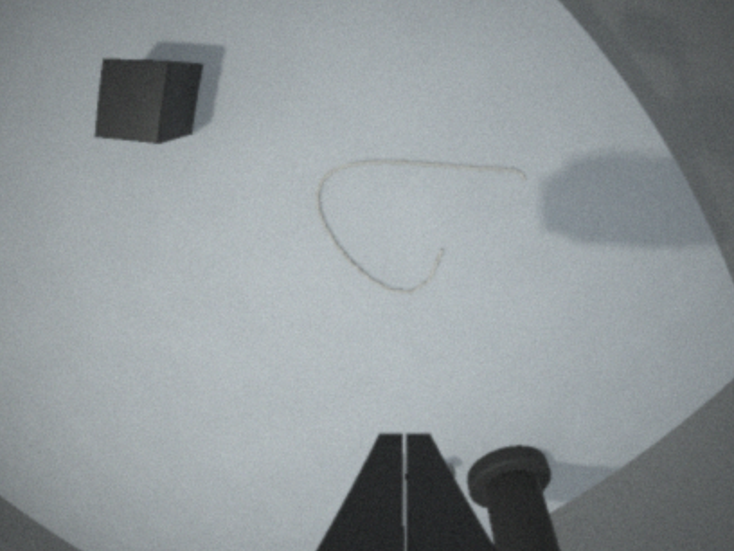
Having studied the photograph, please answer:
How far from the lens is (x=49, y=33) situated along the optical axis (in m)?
0.22

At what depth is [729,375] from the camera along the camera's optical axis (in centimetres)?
32.9

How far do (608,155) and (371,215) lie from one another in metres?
0.17

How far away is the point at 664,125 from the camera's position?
34.10 inches

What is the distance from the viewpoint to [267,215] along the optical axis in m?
0.29

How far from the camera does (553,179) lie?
10.46 inches

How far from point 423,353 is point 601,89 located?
0.794 feet

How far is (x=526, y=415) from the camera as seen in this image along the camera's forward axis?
35.3 centimetres

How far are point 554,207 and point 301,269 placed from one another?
7.36 inches

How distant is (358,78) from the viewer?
246 mm

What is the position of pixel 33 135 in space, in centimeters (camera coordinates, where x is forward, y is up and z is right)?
(25.7, 12.4, -27.3)

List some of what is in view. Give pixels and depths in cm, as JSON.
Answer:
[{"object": "cube", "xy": [146, 99], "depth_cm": 20.6}]

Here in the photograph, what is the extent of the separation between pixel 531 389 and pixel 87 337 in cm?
41.7

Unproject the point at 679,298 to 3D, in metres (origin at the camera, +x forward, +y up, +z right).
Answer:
(0.296, -0.011, 0.273)

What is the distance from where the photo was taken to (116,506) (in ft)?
1.51
